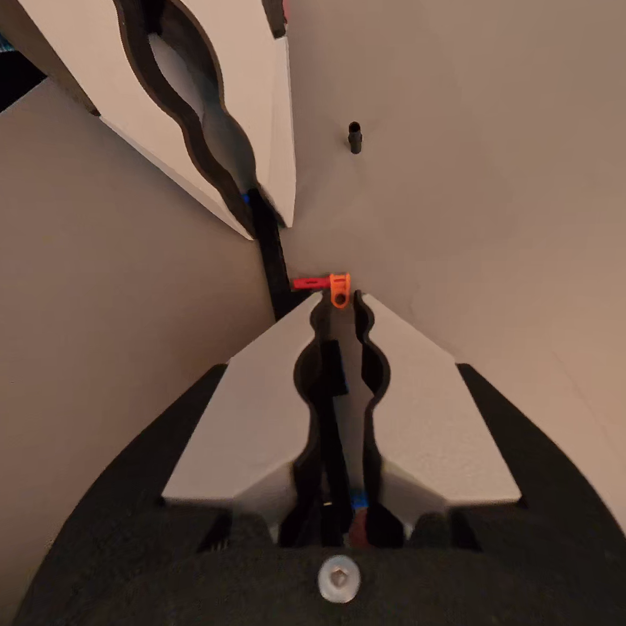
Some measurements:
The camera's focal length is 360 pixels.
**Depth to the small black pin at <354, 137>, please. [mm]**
~151 mm

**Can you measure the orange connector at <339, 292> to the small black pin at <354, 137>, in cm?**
~6.4 cm

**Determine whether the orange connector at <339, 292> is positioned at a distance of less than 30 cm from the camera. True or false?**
True

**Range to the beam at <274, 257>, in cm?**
~16.0 cm

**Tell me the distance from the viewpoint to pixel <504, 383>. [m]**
~0.145 m

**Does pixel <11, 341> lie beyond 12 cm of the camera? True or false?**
True

